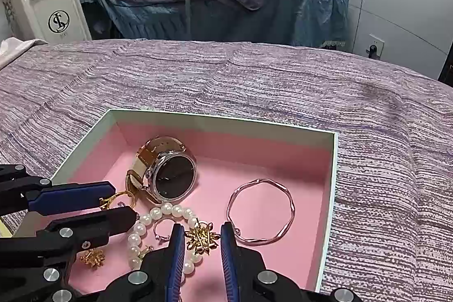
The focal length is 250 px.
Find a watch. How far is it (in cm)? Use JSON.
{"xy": [164, 173], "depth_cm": 18.3}
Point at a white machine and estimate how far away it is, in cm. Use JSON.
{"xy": [41, 1], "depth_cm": 92.3}
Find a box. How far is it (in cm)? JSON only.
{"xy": [235, 153], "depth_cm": 20.1}
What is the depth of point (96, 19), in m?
1.467
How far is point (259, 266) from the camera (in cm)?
8.9
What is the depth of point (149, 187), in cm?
18.2
